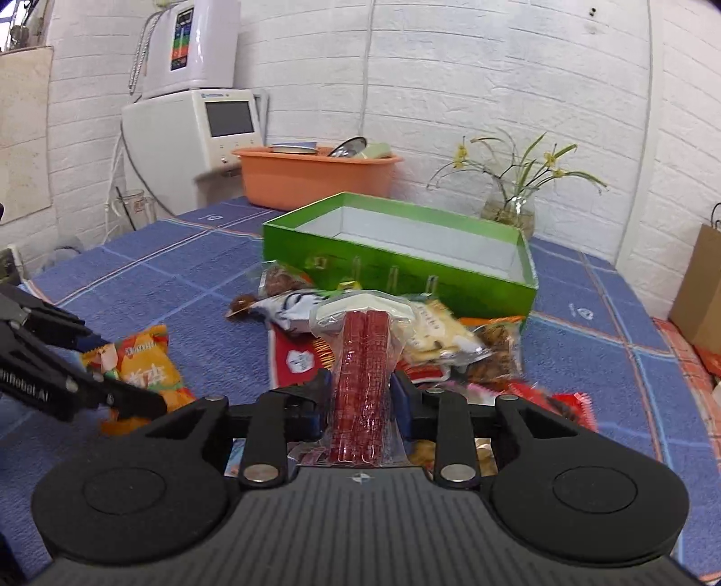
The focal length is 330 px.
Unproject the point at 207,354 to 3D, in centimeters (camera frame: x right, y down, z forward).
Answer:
(-13.1, 5.1, 25.7)

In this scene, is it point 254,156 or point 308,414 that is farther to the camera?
point 254,156

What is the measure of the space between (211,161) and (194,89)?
0.213 meters

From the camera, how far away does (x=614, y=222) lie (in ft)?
1.918

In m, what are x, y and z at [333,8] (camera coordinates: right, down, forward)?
(-0.076, -0.731, 0.628)

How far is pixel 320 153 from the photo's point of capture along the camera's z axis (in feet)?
2.564

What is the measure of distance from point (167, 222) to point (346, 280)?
43.1cm

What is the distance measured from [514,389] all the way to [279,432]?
19.8 centimetres

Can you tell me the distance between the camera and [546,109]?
55.9 centimetres

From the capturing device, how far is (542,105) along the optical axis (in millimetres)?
560

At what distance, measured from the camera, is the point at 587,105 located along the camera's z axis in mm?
512

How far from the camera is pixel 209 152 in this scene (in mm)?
687

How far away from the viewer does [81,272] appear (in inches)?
13.86

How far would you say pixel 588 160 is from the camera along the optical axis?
1.846ft

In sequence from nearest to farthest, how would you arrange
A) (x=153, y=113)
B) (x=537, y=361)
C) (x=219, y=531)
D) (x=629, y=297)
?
(x=219, y=531) < (x=537, y=361) < (x=629, y=297) < (x=153, y=113)

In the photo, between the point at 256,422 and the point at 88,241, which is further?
the point at 88,241

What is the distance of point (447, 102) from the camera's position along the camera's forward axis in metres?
0.646

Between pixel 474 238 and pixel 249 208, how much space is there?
45.3cm

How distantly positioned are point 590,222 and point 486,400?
64.5 centimetres

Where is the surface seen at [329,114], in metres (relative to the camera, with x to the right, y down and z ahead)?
(-0.086, -0.455, 0.768)

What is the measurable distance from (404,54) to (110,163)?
0.975m

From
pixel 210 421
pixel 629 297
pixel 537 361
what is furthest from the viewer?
pixel 629 297

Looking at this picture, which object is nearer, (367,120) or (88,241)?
(367,120)
